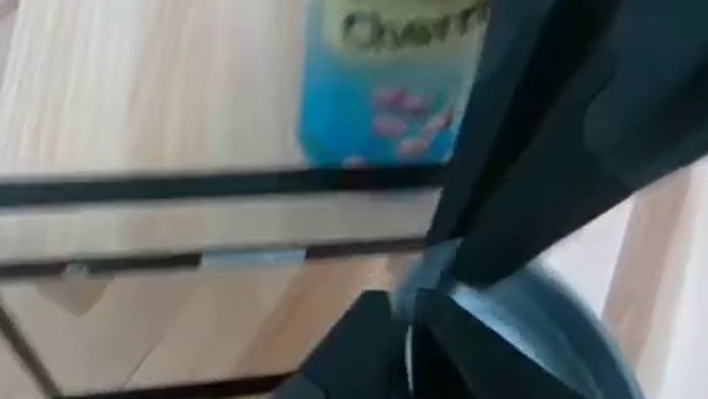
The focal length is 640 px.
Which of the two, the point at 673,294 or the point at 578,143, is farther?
the point at 673,294

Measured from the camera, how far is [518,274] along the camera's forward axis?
0.13m

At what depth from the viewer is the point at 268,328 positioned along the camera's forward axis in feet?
1.20

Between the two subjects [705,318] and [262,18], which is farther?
[705,318]

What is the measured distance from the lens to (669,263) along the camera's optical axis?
43.0cm

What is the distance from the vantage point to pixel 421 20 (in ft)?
0.57

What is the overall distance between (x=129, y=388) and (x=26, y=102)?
16.2cm

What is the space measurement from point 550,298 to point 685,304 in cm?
33.3

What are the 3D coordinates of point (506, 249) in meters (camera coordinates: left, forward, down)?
(-0.029, 0.122, 0.010)

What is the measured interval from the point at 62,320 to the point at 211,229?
17.7 centimetres

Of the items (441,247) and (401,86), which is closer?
(441,247)

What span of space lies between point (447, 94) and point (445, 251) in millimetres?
82

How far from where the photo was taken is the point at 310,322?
0.37 metres

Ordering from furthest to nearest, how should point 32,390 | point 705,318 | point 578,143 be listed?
point 705,318
point 32,390
point 578,143

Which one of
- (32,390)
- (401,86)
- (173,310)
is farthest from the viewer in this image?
(173,310)

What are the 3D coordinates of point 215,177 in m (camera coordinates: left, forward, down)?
(0.043, 0.196, -0.007)

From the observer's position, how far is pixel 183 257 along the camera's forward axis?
0.22m

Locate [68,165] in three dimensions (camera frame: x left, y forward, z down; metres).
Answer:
(0.104, 0.232, -0.012)

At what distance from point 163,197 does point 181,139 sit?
0.06 meters

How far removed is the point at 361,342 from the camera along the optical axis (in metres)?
0.08

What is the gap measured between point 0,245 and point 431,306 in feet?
0.56

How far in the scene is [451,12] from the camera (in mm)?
173

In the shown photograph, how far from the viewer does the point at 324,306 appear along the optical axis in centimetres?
37.7
